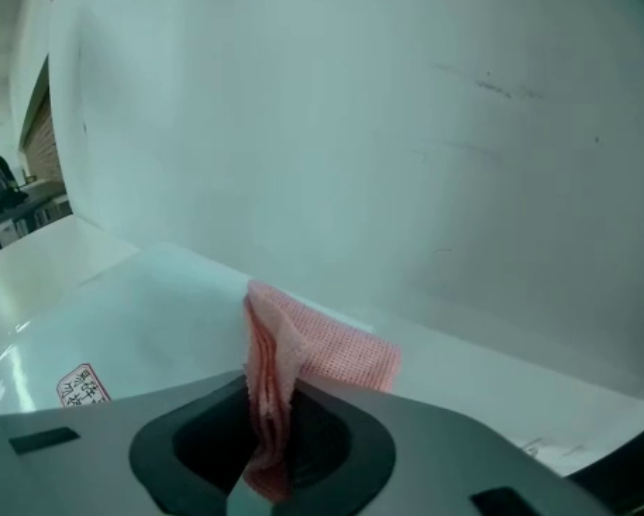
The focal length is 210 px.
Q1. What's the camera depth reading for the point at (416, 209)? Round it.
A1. Looks like 30 centimetres.

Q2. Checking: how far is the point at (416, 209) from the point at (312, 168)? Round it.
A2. Straight line: 16 centimetres.

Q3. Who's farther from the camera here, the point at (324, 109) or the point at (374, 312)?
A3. The more distant is the point at (374, 312).

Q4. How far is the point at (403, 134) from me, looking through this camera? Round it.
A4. 26 centimetres or so.

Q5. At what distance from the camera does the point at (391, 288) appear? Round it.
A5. I'd say 36 centimetres.

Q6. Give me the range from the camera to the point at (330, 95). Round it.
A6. 26 centimetres.

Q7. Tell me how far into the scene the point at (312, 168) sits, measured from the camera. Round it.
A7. The depth is 32 centimetres.

